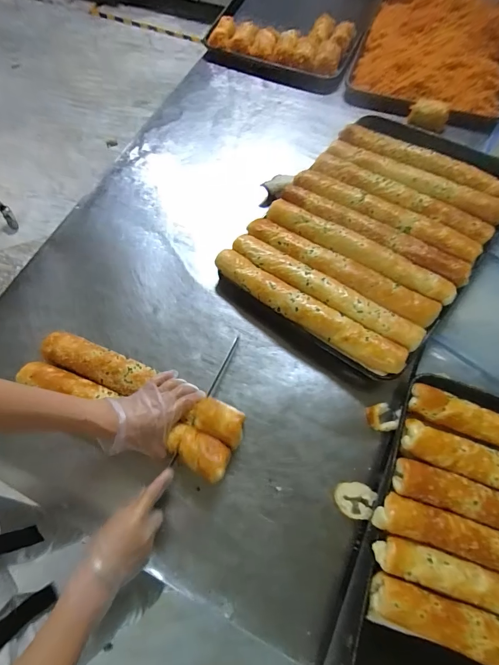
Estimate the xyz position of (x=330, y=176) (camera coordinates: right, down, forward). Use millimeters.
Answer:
(169, -330, 774)

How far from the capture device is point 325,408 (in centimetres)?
58.8

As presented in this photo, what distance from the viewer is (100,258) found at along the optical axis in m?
0.710

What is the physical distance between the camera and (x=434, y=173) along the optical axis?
2.462ft

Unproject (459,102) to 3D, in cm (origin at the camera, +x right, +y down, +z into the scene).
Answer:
(50.4, -55.1, 91.7)

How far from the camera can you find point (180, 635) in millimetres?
1019

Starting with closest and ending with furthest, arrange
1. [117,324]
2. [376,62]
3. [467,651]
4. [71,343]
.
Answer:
[467,651]
[71,343]
[117,324]
[376,62]

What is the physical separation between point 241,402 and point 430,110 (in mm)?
828

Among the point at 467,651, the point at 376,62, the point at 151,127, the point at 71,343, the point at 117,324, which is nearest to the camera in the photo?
the point at 467,651

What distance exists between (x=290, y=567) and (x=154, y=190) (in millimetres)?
782

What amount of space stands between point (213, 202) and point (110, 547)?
0.792 m

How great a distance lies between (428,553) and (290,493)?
199mm

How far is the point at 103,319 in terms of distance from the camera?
0.643 m

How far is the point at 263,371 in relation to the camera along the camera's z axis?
0.624 metres

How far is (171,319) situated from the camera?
0.666 metres

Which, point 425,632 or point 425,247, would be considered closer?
point 425,632

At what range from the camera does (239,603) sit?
455mm

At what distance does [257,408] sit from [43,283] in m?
0.510

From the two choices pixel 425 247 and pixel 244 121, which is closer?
pixel 425 247

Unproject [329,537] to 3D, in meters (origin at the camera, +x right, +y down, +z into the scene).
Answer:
(0.120, 0.313, 0.498)

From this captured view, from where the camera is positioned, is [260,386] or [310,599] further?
[260,386]

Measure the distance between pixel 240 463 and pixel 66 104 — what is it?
86.16 inches

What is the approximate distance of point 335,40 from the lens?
978 millimetres
